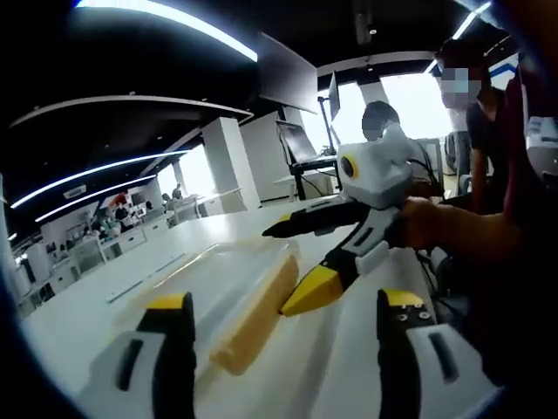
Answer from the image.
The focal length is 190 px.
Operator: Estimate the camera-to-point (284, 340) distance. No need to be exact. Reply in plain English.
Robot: 15cm from the camera.
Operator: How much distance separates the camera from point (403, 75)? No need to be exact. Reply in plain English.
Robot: Roughly 287cm.
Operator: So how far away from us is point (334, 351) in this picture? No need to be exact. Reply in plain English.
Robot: I'd say 12cm.
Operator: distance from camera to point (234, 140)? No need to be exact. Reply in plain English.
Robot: Estimated at 432cm.
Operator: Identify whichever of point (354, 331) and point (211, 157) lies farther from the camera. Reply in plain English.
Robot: Point (211, 157), I'd say.
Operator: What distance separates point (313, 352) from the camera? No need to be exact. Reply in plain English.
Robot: It's 13cm away.
